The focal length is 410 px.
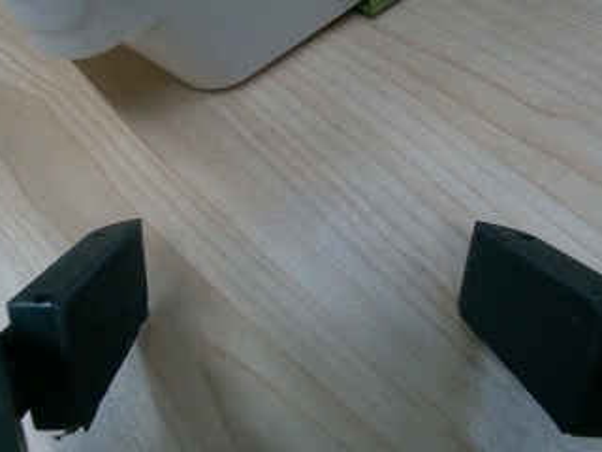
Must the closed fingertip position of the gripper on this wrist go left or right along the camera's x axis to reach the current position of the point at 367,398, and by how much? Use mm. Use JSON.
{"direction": "right", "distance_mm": 17}

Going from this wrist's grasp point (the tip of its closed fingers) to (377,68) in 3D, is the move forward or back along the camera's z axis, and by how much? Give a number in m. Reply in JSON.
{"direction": "forward", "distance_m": 0.034}

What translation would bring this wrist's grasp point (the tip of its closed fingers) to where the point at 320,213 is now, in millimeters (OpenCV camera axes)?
(7, -12, 4)

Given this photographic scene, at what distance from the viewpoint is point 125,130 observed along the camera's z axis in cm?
12.9

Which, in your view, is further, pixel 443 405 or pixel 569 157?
pixel 569 157

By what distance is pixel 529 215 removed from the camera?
120 millimetres

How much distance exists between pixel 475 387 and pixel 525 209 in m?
0.053

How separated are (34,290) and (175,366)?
0.044 metres

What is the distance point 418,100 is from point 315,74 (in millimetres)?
36

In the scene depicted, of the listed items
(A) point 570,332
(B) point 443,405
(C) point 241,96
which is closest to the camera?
(A) point 570,332

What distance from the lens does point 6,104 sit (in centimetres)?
13.3

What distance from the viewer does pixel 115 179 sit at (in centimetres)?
11.9

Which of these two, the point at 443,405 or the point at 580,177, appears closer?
the point at 443,405

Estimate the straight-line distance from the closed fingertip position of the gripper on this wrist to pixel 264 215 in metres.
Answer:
0.015

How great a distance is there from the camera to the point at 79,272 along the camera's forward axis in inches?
2.54

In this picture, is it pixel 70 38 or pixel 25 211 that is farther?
pixel 25 211

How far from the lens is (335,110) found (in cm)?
13.6

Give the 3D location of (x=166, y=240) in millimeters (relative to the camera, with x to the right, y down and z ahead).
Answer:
(-38, 4, 110)

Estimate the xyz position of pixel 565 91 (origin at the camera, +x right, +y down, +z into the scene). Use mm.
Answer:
(87, -45, 144)

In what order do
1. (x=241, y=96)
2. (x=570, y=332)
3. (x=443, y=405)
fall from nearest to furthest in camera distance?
(x=570, y=332) → (x=443, y=405) → (x=241, y=96)

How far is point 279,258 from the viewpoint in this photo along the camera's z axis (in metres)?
0.109

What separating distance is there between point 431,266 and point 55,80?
14.1 centimetres

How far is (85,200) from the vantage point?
115 mm

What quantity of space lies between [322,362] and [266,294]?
0.85 inches

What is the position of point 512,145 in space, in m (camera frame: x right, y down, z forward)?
(0.064, -0.025, 0.132)

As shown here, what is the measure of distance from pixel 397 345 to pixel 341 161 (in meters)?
0.056

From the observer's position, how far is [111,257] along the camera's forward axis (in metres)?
0.072
